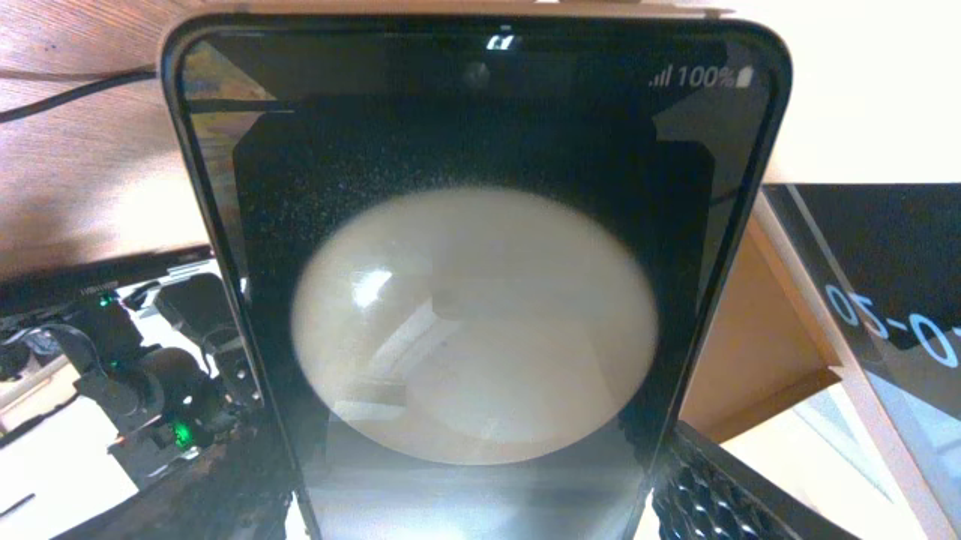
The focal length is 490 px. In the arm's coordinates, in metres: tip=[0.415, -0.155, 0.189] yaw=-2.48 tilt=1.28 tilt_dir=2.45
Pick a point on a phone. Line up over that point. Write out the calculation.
Phone: at (481, 300)
Where the gripper would land: (475, 443)
Gap right in the picture ≈ 0.019 m
Gap up in the picture ≈ 0.021 m
Picture right, in the arm's axes = (cos(yaw), sin(yaw)) = (cos(-2.48), sin(-2.48)) = (-0.789, -0.614)
Picture up, in the arm's axes = (-sin(yaw), cos(yaw)) = (0.614, -0.789)
Move = gap right × picture right + gap up × picture up = 0.019 × (-0.789, -0.614) + 0.021 × (0.614, -0.789) = (-0.002, -0.028) m
Target = tip + move = (0.415, -0.155) + (-0.002, -0.028) = (0.413, -0.183) m
Distance to move = √((-0.002)² + (-0.028)²) = 0.028 m
Lined up already (within 0.02 m)? 0.028 ≥ 0.02, so no
